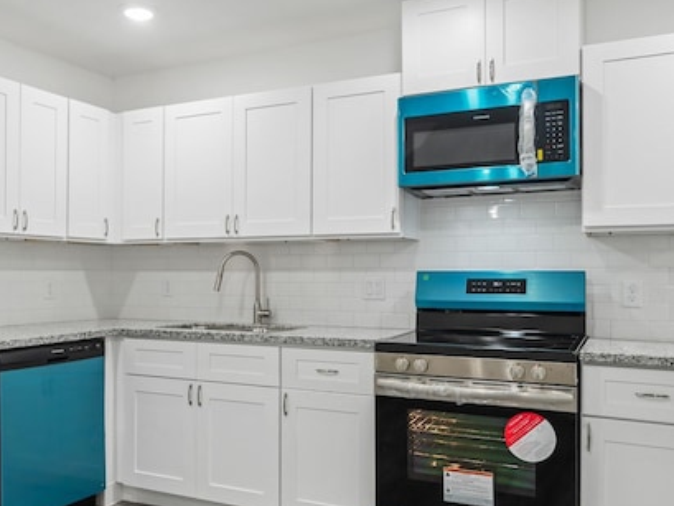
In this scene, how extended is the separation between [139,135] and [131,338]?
122 centimetres

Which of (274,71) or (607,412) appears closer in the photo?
(607,412)

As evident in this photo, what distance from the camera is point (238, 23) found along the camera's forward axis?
3439mm

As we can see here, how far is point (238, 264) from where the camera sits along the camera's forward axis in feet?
12.8

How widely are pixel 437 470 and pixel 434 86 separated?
5.61 ft

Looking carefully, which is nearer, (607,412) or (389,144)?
(607,412)

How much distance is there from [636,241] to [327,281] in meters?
1.57

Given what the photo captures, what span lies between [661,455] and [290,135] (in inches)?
85.9

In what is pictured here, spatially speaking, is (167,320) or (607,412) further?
(167,320)

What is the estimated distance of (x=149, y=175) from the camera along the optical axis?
377cm

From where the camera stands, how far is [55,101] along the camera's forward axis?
137 inches

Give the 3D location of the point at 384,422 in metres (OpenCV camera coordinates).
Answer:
(0.20, 0.72, 2.74)

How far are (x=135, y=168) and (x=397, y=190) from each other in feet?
5.45

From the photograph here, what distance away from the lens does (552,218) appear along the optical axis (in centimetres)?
314

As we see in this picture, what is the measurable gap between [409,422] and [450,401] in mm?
212

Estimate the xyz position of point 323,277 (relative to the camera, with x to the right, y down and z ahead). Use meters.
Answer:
(-0.08, 0.14, 3.65)

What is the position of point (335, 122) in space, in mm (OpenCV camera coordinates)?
(-11, -655, 3262)

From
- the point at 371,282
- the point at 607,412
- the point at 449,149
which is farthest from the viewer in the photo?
the point at 371,282

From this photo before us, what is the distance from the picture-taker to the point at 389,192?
313cm

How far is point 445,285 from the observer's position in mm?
3179

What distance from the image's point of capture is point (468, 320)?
3.12 m

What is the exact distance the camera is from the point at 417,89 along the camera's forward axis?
3070 mm

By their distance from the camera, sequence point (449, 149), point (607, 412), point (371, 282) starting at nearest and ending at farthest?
1. point (607, 412)
2. point (449, 149)
3. point (371, 282)
